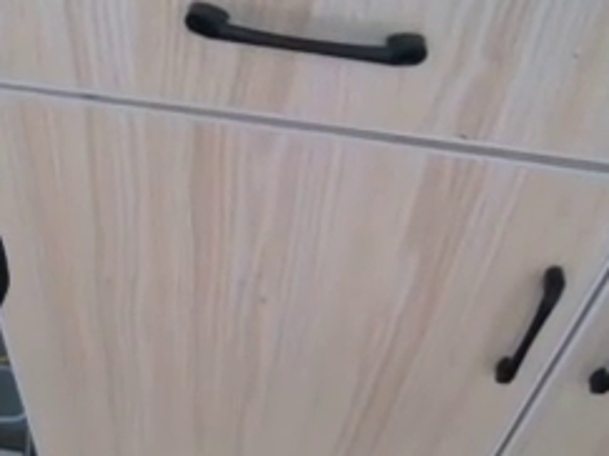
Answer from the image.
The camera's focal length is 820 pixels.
1. So how far away from us is the surface at (532, 409) in this picture? Roughly is fine. Say it as you would aloud.
seventy centimetres
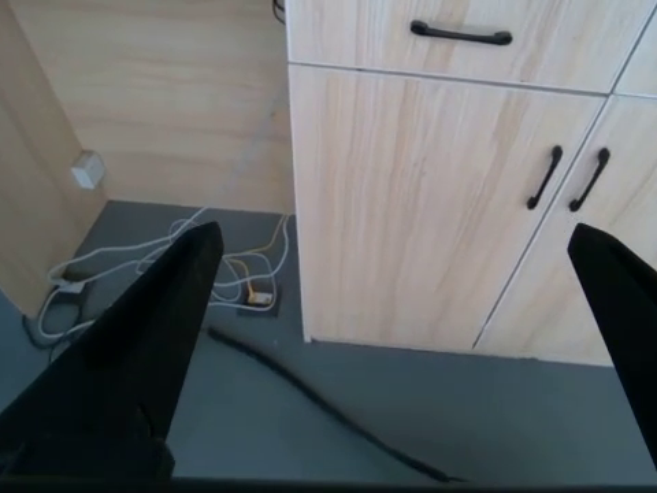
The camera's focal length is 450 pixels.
2. So how far away from us is the surface at (493, 348) in this picture? Roughly is fine. Say it as you would aloud.
one hundred fifteen centimetres
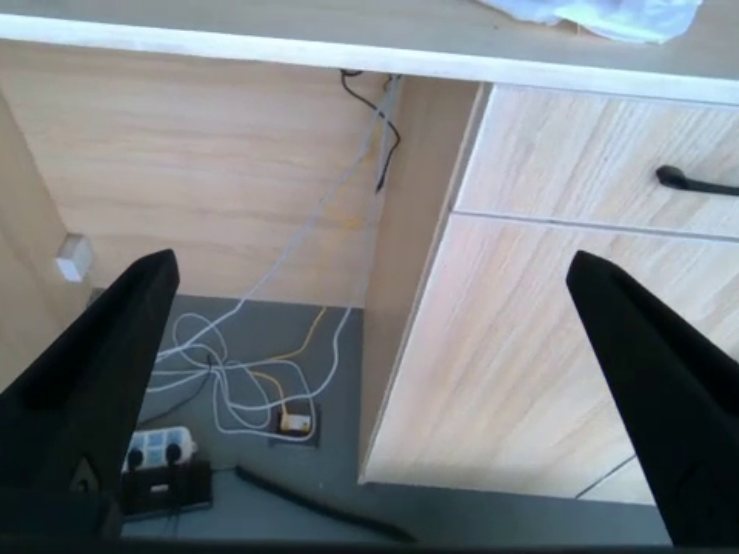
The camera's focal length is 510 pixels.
3. So how far away from us is the surface at (202, 85) in this picture? Roughly is fine. Say it as you would aloud.
ninety centimetres
